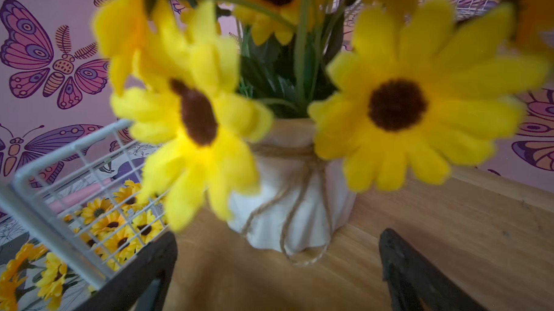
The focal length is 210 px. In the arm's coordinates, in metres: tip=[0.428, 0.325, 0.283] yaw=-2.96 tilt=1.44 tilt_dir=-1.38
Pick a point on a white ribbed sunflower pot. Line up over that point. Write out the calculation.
White ribbed sunflower pot: at (291, 132)
Where the gripper would land: (278, 242)
Gap right in the image ≈ 0.006 m
Gap up in the image ≈ 0.008 m
Image right, in the arm's axes = (cos(yaw), sin(yaw)) = (cos(-2.96), sin(-2.96)) = (-0.984, -0.181)
Image up, in the arm's axes = (-sin(yaw), cos(yaw)) = (0.181, -0.984)
Move = gap right × image right + gap up × image up = 0.006 × (-0.984, -0.181) + 0.008 × (0.181, -0.984) = (-0.004, -0.009) m
Goal = tip + move = (0.428, 0.325) + (-0.004, -0.009) = (0.424, 0.316) m
Distance to move = √((-0.004)² + (-0.009)²) = 0.010 m
Lined up before moving (within 0.02 m)? 0.010 < 0.02, so yes
